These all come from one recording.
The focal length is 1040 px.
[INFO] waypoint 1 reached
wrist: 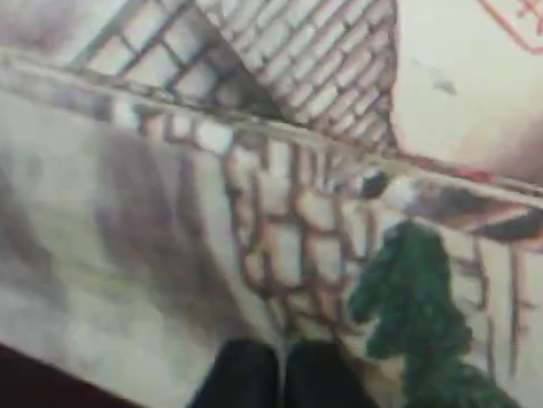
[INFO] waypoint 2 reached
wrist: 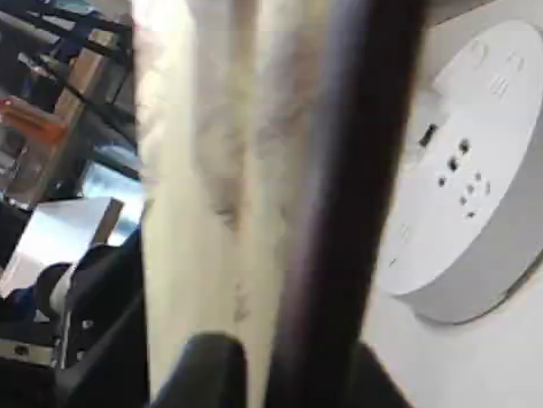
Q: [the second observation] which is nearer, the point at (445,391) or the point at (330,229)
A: point at (330,229)
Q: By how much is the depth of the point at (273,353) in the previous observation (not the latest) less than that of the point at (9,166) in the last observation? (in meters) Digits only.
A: 3.295
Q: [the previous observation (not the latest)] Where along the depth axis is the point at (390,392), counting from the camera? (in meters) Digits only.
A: 0.114
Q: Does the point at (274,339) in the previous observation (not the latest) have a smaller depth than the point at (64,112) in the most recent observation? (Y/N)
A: Y.
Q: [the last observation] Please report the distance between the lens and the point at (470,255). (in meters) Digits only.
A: 0.429
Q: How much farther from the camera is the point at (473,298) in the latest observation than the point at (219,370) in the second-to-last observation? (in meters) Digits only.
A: 0.337
